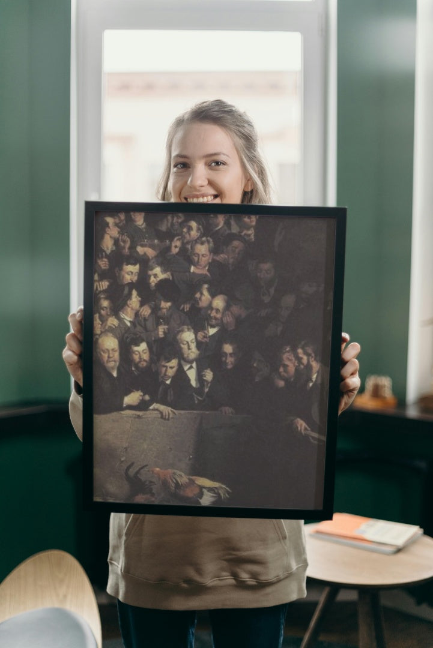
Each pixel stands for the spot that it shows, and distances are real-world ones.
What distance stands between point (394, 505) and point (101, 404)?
1900 millimetres

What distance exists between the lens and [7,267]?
2.43 meters

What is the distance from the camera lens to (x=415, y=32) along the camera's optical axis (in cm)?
244

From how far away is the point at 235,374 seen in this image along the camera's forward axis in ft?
3.04

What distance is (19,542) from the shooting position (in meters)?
2.45

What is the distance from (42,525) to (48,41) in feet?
6.23

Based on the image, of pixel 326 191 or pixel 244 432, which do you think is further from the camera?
pixel 326 191

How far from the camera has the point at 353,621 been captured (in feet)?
8.22

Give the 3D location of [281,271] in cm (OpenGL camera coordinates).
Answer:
(9, 8, -92)

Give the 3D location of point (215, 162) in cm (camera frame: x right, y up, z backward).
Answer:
(0, 29, -113)

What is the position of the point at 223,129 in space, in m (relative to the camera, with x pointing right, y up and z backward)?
(0.01, 0.35, -1.14)

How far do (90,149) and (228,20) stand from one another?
29.6 inches

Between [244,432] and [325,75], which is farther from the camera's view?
[325,75]

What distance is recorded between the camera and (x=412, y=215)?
8.30ft

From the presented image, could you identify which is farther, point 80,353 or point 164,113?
point 164,113

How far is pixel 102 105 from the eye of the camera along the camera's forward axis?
256 centimetres

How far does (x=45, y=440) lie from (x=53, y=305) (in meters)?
0.53

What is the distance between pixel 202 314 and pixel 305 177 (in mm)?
1830

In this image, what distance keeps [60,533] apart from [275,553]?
170cm

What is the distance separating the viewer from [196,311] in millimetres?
920

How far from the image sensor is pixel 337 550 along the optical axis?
1.83 m
